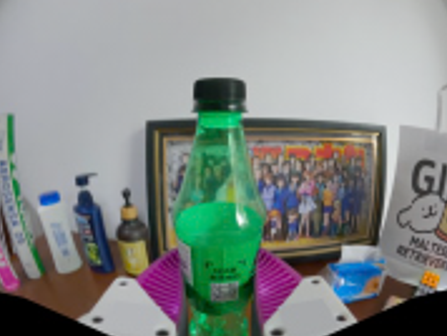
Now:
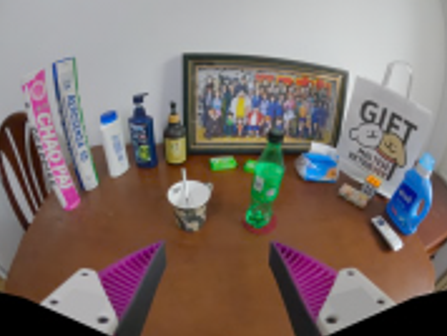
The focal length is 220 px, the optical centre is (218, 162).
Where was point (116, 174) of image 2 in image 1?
[64, 270]
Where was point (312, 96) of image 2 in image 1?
[340, 172]
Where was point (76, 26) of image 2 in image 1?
[47, 85]
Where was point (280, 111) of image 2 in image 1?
[293, 201]
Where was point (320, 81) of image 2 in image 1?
[349, 147]
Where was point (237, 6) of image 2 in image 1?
[222, 52]
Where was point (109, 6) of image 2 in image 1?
[76, 62]
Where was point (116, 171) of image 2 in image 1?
[64, 267]
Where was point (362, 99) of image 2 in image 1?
[414, 160]
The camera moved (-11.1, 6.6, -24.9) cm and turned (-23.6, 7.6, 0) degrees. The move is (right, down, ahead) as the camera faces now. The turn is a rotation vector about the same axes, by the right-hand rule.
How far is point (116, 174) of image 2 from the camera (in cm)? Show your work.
Match in image 1: (64, 270)
Lens distortion: too large to triangulate
Depth by eye ≈ 65.7 cm
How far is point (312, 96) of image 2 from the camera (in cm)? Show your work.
Match in image 1: (340, 172)
Lens distortion: too large to triangulate
Depth by eye ≈ 74.0 cm
